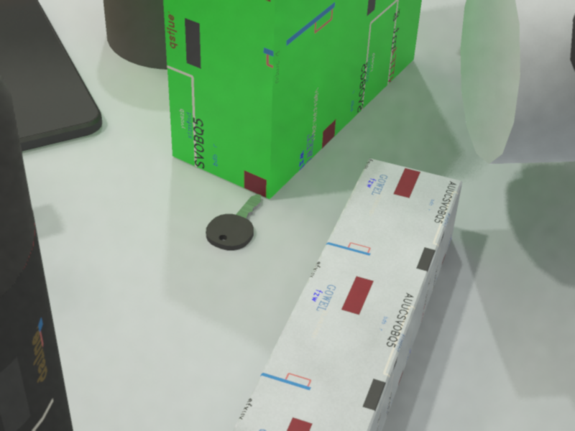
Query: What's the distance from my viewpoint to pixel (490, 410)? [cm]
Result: 39.7 cm
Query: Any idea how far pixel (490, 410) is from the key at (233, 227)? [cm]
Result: 14.8 cm
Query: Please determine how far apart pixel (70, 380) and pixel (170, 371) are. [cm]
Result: 4.0 cm
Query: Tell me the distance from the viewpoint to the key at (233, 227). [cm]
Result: 46.9 cm
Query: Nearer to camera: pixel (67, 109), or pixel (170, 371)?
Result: pixel (170, 371)
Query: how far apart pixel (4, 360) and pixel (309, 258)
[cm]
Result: 23.3 cm
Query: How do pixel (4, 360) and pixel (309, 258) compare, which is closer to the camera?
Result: pixel (4, 360)
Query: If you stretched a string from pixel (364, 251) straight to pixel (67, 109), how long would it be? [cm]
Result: 20.0 cm
